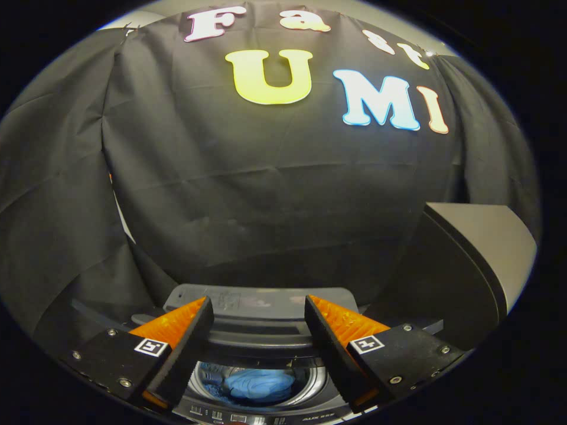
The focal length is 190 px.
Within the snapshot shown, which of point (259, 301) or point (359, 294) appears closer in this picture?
point (259, 301)

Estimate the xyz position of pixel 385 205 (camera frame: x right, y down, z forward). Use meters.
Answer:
(0.444, -0.038, 0.758)

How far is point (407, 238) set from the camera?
0.82 m

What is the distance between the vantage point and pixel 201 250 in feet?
2.27

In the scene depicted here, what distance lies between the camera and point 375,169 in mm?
702

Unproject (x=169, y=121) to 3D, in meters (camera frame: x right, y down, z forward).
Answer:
(-0.363, -0.355, 0.488)

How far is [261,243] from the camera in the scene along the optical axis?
767 mm

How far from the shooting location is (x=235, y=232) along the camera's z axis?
72.6cm

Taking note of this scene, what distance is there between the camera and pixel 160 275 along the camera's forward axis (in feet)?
2.08

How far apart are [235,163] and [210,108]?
0.821 feet

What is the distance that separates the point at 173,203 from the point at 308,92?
679 mm

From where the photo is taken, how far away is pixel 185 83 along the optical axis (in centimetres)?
45.0

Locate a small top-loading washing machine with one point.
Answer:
(256,340)

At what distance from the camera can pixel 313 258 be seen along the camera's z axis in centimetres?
83.0

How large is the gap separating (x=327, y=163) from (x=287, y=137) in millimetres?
183

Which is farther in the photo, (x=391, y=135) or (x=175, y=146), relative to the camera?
(x=391, y=135)

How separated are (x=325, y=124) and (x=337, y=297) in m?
0.64

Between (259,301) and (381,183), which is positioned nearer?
(259,301)
